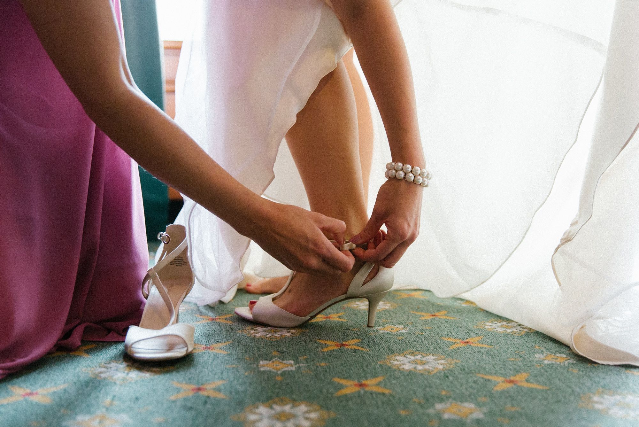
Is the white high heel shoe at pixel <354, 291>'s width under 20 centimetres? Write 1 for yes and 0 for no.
1
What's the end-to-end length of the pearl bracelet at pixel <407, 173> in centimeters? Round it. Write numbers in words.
Seven centimetres.
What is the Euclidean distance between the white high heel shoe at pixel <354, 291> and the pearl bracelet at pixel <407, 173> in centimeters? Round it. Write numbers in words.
Twenty centimetres.
